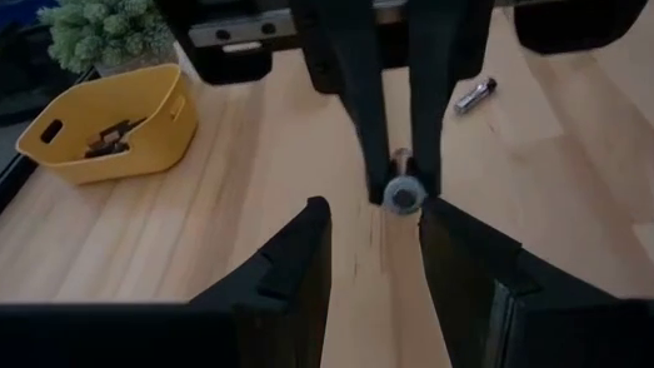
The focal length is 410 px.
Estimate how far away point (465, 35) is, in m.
0.146
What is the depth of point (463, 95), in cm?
34.1
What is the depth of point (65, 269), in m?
0.322
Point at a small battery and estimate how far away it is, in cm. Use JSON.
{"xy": [469, 100], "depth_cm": 33.3}
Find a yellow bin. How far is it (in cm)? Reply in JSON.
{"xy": [146, 93], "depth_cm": 42.2}
